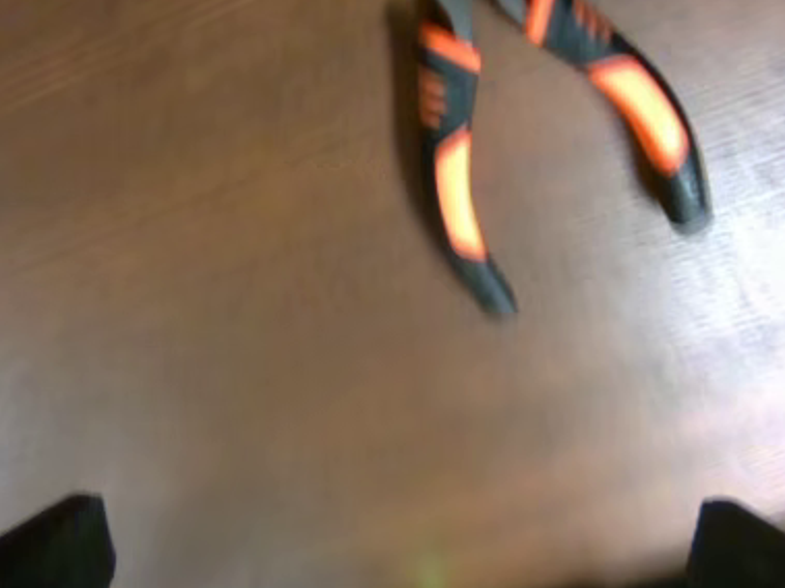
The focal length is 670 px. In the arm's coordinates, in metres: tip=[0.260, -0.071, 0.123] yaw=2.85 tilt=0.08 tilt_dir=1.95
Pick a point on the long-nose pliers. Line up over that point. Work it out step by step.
Long-nose pliers: at (527, 5)
Where the gripper would land: (380, 197)
Gap right in the picture ≈ 0.038 m
Gap up in the picture ≈ 0.057 m
Picture right, in the arm's axes = (cos(yaw), sin(yaw)) = (cos(2.85), sin(2.85)) = (-0.958, 0.287)
Picture up, in the arm's axes = (-sin(yaw), cos(yaw)) = (-0.287, -0.958)
Move = gap right × picture right + gap up × picture up = 0.038 × (-0.958, 0.287) + 0.057 × (-0.287, -0.958) = (-0.053, -0.044) m
Target = tip + move = (0.260, -0.071) + (-0.053, -0.044) = (0.207, -0.115) m
Distance to move = √((-0.053)² + (-0.044)²) = 0.069 m
Lined up to begin with (within 0.02 m)? 0.069 ≥ 0.02, so no
